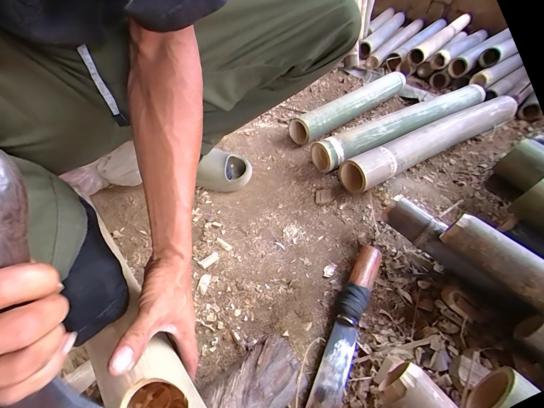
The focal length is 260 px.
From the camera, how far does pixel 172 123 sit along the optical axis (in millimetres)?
263

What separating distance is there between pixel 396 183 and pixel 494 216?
0.227 meters

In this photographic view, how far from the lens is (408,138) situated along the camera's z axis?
23.24 inches

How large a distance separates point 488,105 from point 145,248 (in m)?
0.951

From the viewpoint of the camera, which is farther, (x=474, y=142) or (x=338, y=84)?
(x=338, y=84)

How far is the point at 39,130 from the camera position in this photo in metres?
0.257

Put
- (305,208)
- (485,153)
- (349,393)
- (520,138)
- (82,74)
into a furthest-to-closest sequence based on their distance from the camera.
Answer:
(520,138) > (485,153) > (305,208) > (349,393) > (82,74)

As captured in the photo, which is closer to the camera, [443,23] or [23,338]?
[23,338]

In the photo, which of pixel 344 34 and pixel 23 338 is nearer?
pixel 23 338

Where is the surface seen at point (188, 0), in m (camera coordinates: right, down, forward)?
(-0.072, -0.176, 0.222)

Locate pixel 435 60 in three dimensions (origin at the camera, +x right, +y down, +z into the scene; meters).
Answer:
(0.562, -0.493, 0.885)

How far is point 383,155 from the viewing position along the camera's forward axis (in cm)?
53.8

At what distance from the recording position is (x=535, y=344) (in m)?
0.326

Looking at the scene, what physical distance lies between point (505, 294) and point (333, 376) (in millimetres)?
282

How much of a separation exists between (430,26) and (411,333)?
1.244 meters

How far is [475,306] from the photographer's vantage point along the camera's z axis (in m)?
0.392

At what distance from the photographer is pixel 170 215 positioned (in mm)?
279

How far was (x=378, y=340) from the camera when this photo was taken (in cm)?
37.5

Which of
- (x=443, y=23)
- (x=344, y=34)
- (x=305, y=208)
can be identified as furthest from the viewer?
(x=443, y=23)

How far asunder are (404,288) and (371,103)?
0.563 m

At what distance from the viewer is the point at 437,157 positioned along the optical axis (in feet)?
2.232

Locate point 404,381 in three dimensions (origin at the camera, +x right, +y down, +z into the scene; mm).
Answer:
(141, 188, 273)

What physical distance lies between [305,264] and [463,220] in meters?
0.245
